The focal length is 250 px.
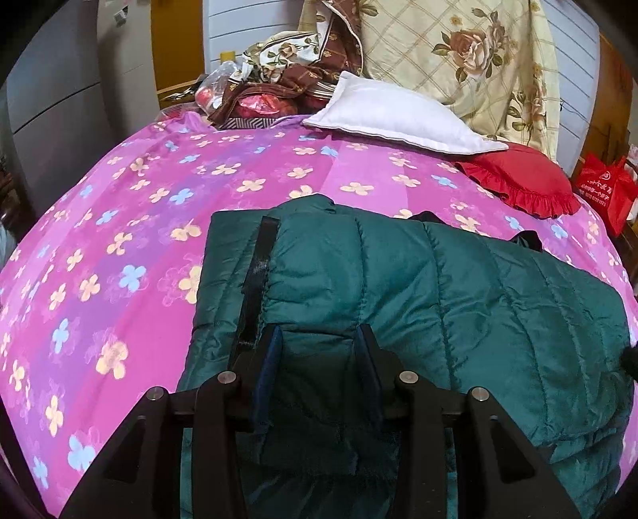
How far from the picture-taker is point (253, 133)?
0.480 m

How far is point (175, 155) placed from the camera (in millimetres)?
417

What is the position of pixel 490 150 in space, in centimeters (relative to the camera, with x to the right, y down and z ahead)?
(33.9, -23.2, 35.8)

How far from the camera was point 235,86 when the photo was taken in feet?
1.841

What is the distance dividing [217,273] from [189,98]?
846 millimetres

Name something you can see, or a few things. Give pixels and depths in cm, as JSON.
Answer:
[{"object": "pink flowered bedsheet", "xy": [120, 222], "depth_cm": 26.4}, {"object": "black zipper strip", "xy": [256, 287], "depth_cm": 12.0}, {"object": "white pillow", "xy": [395, 115], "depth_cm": 41.9}]

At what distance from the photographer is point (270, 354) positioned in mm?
92

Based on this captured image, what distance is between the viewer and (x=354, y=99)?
1.482 ft

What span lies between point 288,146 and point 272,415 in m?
0.437

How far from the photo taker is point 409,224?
0.140m

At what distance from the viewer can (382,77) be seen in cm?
61.5

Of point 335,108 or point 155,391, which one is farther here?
point 335,108

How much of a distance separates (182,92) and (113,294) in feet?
2.782

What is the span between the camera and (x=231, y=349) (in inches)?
4.45

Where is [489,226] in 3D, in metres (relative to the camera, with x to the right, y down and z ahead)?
(0.238, -0.059, 0.281)

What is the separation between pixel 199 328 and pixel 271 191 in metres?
0.226

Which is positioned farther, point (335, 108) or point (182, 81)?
point (182, 81)

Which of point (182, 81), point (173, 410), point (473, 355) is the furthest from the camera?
point (182, 81)
